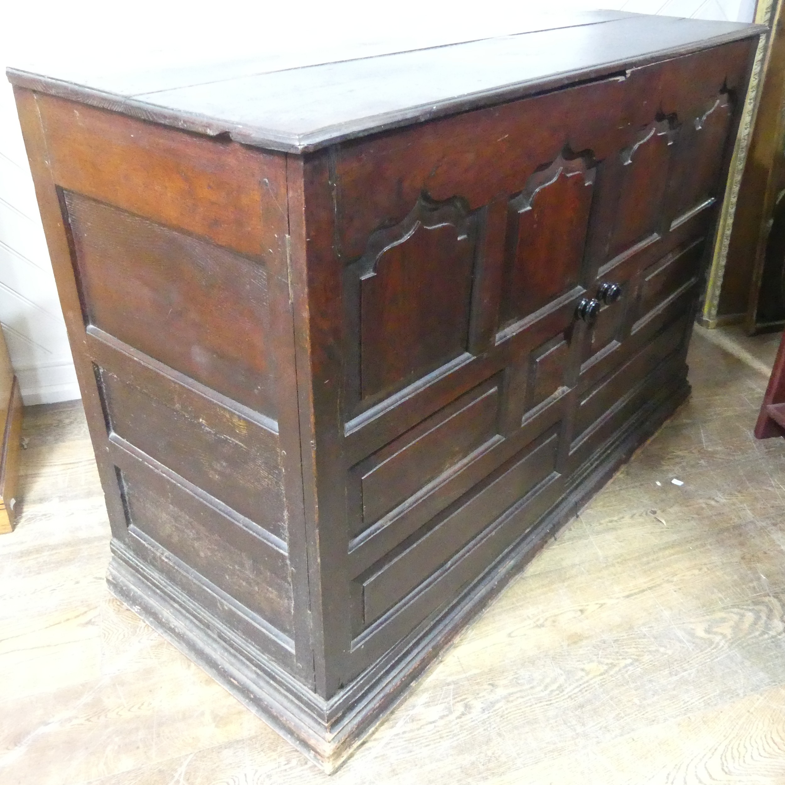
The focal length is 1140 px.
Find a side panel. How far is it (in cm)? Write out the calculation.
Position in the image: (182, 358)
Opposite edges: (121, 118), (309, 683)
Apparent size = √((309 - 121)² + (683 - 118)²) = 595 px
True size ≈ 95.5 cm
Distance from the camera = focal length · true size / apparent size = 1140 · 95.5 / 595 = 183.0 cm
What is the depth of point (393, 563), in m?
1.98
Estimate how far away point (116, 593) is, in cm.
230.7
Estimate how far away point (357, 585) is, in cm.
191.8
